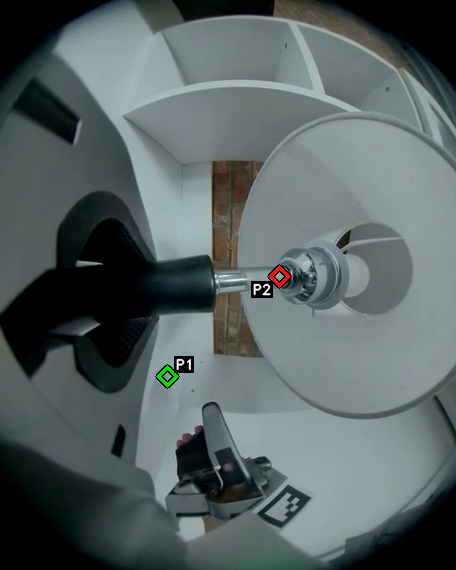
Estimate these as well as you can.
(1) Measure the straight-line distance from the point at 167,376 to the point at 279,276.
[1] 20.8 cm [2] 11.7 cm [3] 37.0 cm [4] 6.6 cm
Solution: [3] 37.0 cm
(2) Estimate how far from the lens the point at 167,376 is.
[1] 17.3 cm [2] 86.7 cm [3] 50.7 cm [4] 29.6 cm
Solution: [4] 29.6 cm
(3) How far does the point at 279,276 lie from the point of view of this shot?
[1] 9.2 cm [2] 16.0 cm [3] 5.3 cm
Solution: [1] 9.2 cm
